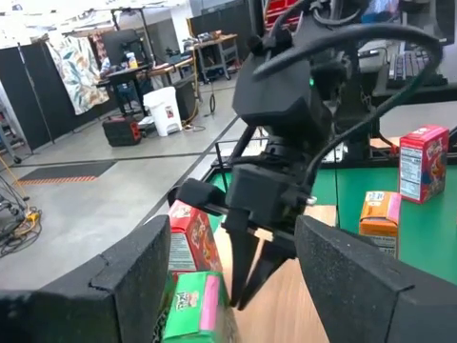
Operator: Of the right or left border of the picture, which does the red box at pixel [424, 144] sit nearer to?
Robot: Right.
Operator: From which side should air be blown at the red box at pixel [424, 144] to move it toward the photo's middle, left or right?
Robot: Right.
